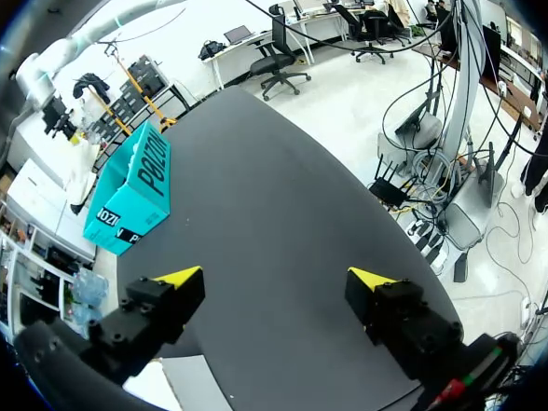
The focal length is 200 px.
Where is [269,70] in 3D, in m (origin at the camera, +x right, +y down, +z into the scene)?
(-0.043, -1.527, 1.845)

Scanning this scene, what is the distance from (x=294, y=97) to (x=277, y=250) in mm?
2121

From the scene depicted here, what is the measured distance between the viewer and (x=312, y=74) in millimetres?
2188

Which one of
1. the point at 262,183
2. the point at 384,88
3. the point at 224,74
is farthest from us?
the point at 224,74

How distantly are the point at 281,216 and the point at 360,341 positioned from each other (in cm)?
25.2

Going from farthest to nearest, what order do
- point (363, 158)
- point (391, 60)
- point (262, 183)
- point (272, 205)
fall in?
1. point (391, 60)
2. point (363, 158)
3. point (262, 183)
4. point (272, 205)

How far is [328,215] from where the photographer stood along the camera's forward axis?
0.33 meters

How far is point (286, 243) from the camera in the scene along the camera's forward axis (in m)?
0.33

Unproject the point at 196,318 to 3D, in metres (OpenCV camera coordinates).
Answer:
(-0.147, 0.216, 0.308)

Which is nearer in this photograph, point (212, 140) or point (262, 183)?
point (262, 183)

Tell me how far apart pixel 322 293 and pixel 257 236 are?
0.509ft

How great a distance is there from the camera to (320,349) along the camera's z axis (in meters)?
0.22

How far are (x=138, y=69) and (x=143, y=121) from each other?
1.09 m

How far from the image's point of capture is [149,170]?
476 millimetres

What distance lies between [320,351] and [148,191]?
0.51 meters

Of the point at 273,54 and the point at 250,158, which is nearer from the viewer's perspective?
the point at 250,158

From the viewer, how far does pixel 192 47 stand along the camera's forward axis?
210.5 cm

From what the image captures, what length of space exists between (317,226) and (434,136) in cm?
110.7

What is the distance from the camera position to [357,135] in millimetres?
1388

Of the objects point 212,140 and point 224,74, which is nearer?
point 212,140

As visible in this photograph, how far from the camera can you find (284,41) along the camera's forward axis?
1.60 metres

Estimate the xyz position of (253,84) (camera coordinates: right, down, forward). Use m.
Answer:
(-0.305, -1.865, 2.608)

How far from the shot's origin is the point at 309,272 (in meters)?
0.29
